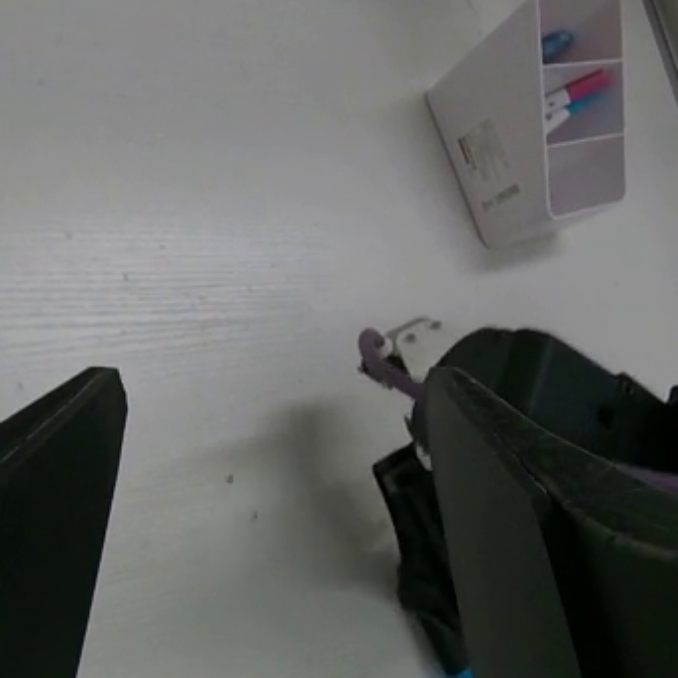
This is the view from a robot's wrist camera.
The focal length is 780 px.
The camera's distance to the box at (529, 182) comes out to 0.561 m.
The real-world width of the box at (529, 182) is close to 0.138 m.
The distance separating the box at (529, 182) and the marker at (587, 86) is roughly 0.097 m.
